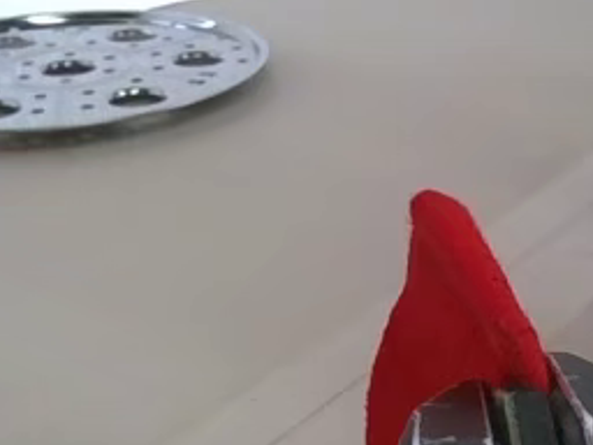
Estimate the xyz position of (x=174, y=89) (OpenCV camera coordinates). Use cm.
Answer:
(-6.0, -6.7, 49.8)

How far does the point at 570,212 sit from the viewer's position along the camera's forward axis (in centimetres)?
34.9

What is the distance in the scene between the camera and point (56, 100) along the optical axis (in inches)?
19.44

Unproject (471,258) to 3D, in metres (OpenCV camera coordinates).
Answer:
(0.017, 0.003, 0.090)

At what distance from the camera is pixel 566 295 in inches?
11.40

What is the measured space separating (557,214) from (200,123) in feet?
0.639

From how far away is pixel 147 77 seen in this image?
51.9cm

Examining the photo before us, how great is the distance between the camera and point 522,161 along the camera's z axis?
402 millimetres

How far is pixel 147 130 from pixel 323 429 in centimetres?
25.9

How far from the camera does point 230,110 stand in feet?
1.593

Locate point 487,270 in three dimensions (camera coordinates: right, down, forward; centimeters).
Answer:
(1.9, 0.5, 8.9)

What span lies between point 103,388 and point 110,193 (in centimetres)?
14.6

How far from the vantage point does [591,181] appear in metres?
0.374

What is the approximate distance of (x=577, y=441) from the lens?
0.220ft

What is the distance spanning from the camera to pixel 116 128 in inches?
18.13
